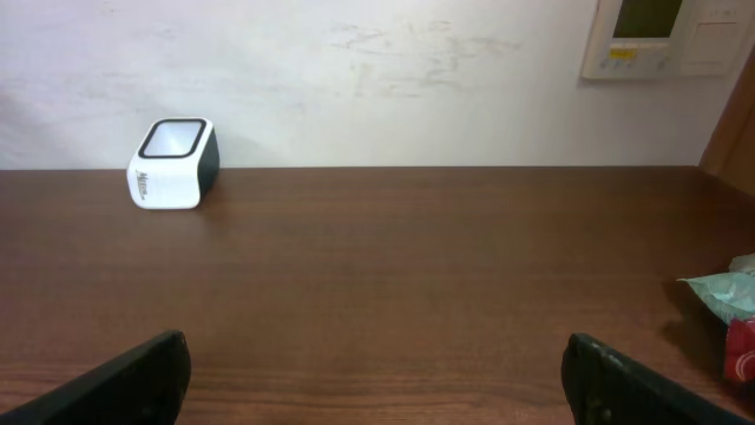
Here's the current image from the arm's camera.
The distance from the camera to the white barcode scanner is 19.0 inches.
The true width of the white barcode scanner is 4.4 inches.
